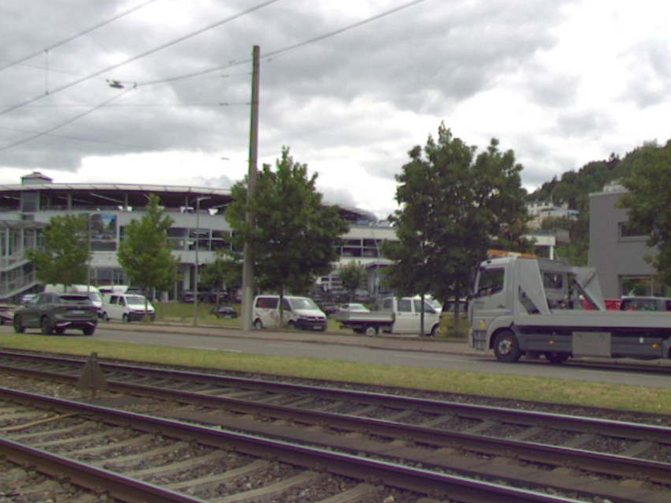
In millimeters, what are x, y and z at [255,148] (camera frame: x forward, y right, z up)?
(37164, -3550, 4622)

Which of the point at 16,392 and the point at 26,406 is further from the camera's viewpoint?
the point at 16,392

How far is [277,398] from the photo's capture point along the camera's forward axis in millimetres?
12088

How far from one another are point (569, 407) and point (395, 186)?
769 inches

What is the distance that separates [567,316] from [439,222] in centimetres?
1093

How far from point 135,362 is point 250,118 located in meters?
20.9

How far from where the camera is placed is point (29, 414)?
10680 mm

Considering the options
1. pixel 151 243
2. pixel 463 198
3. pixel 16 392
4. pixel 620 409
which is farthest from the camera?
pixel 151 243

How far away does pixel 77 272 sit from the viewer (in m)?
56.7

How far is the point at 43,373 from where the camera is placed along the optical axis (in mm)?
17758

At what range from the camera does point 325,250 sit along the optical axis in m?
37.1

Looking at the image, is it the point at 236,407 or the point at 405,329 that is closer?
the point at 236,407

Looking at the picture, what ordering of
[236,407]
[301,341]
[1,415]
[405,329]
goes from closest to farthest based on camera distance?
[1,415] → [236,407] → [301,341] → [405,329]

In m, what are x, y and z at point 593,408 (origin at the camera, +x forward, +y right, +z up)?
(9.28, 3.14, -1.87)

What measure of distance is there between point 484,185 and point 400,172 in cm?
301

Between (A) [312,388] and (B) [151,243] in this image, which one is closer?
(A) [312,388]

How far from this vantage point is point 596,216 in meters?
39.0

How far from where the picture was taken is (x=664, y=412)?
8688mm

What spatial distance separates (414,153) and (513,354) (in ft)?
36.9

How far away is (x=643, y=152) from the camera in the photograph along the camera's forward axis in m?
20.2

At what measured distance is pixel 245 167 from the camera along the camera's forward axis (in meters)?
37.0

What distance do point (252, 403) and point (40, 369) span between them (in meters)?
8.02

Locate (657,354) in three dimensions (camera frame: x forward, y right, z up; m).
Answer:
(15.28, 6.53, -2.02)
